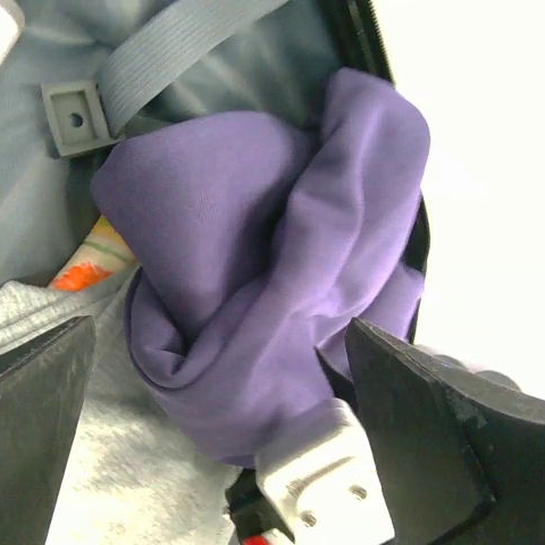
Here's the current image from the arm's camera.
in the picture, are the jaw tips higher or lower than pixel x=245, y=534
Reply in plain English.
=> The jaw tips are higher in the picture.
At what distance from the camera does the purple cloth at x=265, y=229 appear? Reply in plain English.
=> The z-distance from the camera to the purple cloth at x=265, y=229 is 19.6 cm.
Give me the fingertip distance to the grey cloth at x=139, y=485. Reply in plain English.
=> Measured at the fingertips, my distance to the grey cloth at x=139, y=485 is 11.0 cm.
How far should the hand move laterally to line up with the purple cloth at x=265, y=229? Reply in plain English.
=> Measured left/right from the fingertips, the purple cloth at x=265, y=229 sits 1.9 cm right.
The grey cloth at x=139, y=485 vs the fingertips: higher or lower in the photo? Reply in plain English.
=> The grey cloth at x=139, y=485 is lower in the photo.
